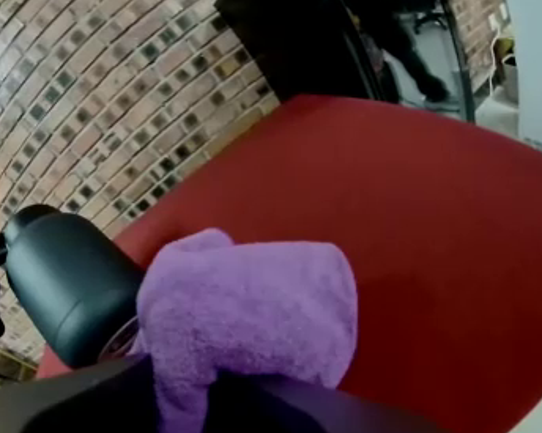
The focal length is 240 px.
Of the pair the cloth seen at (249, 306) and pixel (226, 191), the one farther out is pixel (226, 191).
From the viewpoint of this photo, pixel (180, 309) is 3 in away.
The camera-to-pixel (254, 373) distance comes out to 3 in.
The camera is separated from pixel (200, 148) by 30 in.
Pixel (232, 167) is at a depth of 18 in.
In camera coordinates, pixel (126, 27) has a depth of 20 in.
